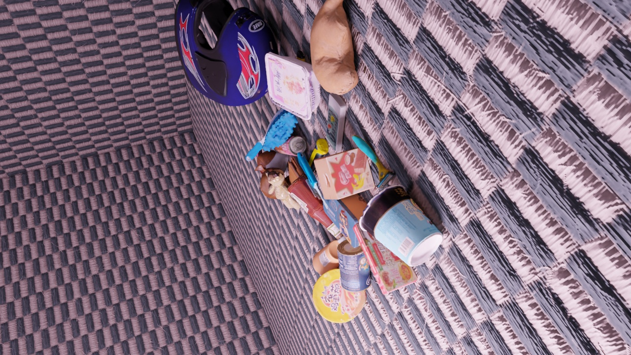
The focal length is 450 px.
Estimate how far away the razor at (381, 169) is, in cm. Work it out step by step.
Edges: (351, 136), (390, 180)
Actual size across the line of sight ≈ 11.8 cm
Size in pixels = √((390 − 351)² + (180 − 136)²) = 59 px
Depth = focal length × actual size / size in pixels = 450 × 11.8 / 59 = 90.0 cm
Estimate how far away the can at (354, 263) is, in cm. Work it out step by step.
Edges: (347, 241), (353, 291)
Actual size across the line of sight ≈ 12.5 cm
Size in pixels = √((353 − 347)² + (291 − 241)²) = 50 px
Depth = focal length × actual size / size in pixels = 450 × 12.5 / 50 = 112.5 cm
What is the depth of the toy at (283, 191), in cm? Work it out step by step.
Edges: (270, 172), (289, 209)
Actual size across the line of sight ≈ 12.6 cm
Size in pixels = √((289 − 270)² + (209 − 172)²) = 42 px
Depth = focal length × actual size / size in pixels = 450 × 12.6 / 42 = 135.0 cm
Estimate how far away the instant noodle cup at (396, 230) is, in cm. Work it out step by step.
Edges: (372, 197), (431, 256)
Actual size across the line of sight ≈ 14.7 cm
Size in pixels = √((431 − 372)² + (256 − 197)²) = 83 px
Depth = focal length × actual size / size in pixels = 450 × 14.7 / 83 = 79.7 cm
